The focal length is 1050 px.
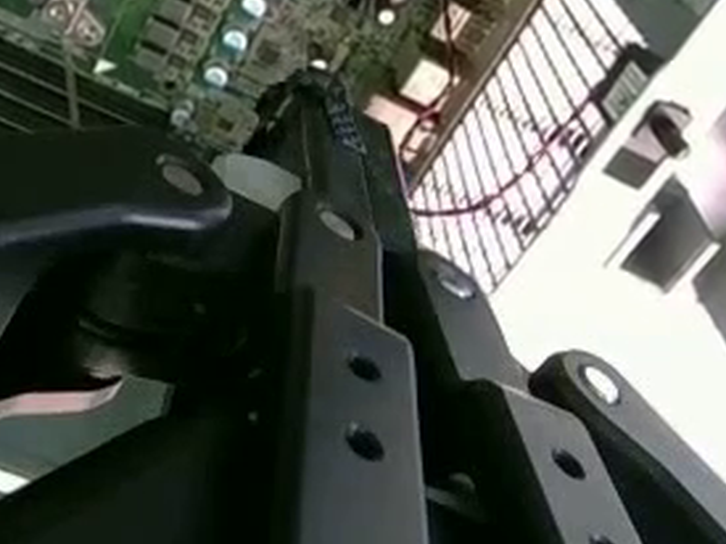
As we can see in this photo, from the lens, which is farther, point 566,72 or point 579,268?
point 566,72

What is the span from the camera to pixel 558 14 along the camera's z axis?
299mm

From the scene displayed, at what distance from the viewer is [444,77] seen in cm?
33.6

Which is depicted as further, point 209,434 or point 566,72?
point 566,72

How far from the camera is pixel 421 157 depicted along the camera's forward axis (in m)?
0.349

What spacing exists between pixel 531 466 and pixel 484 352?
0.085 ft

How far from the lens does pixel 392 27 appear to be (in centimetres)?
35.3

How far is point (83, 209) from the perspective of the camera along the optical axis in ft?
0.329

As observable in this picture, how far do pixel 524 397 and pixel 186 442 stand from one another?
3.7cm

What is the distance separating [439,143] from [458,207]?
0.168ft

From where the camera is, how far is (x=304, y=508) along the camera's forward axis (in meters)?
0.075

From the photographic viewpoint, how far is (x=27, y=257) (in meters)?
0.096

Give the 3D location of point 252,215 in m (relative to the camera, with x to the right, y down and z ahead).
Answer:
(-0.014, -0.007, 0.126)

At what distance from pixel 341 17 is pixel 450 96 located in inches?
1.85

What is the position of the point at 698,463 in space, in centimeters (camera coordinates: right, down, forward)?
(3.5, 2.0, 11.7)

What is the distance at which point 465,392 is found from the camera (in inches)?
4.27

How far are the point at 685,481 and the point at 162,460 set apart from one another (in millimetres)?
57

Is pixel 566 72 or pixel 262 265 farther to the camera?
pixel 566 72

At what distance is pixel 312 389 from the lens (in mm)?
88

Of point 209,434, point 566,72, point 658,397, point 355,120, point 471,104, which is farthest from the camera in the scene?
point 658,397

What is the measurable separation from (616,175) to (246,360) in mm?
132

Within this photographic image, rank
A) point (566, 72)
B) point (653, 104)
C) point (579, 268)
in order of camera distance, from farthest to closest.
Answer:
point (566, 72) > point (579, 268) > point (653, 104)

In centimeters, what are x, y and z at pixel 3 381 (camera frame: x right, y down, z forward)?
(-3.7, 1.1, 10.5)
